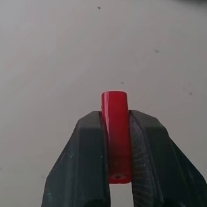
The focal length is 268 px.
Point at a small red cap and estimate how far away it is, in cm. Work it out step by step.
Pixel: (115, 140)
Edges: (113, 91), (120, 183)
Size in the image = sqrt((120 - 113)**2 + (183 - 91)**2) = 92 px
Real size ~ 3.2 cm
Distance = focal length * real size / size in the image = 268 * 3.2 / 92 = 9.3 cm
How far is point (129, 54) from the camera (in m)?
0.247
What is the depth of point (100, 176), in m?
0.064
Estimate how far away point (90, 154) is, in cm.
7.0
